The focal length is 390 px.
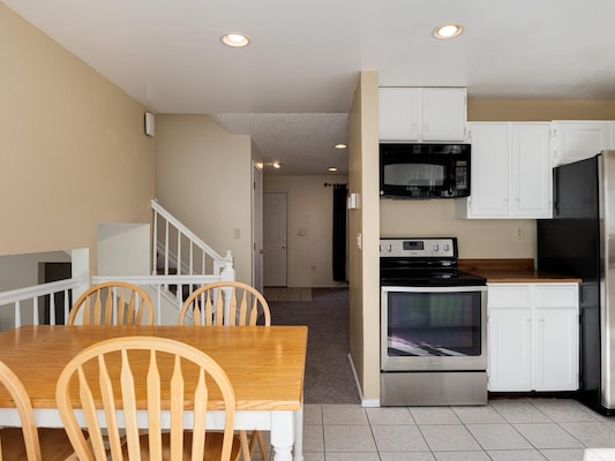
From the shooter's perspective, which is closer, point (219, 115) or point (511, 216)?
point (511, 216)

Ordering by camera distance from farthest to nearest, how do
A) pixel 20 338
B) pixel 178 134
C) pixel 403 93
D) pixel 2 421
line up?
1. pixel 178 134
2. pixel 403 93
3. pixel 20 338
4. pixel 2 421

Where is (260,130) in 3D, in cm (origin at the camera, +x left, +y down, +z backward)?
(56, -117, -457)

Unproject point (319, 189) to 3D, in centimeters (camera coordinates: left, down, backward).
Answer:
(-24, -83, -791)

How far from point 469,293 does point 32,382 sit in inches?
97.0

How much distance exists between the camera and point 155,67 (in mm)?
2605

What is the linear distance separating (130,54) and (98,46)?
18 centimetres

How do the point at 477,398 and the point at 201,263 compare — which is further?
the point at 201,263

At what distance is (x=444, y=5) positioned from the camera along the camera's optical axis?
1.90 metres

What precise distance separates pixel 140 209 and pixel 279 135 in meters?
2.01

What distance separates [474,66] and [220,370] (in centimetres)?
254

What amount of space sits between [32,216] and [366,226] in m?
2.02

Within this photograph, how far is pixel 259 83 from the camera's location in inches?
114

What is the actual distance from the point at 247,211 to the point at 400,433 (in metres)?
3.09

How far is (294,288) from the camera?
25.6 ft

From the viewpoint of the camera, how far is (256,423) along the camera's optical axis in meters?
1.19

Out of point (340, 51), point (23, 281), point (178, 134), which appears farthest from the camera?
point (178, 134)

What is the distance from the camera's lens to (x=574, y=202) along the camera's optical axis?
2796 millimetres

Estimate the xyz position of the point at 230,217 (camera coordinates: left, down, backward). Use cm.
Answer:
(94, -16, -471)

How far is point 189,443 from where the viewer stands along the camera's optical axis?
1.43 m

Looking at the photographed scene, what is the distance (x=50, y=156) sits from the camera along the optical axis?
2.27 metres

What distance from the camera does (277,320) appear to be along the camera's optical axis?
5202 mm
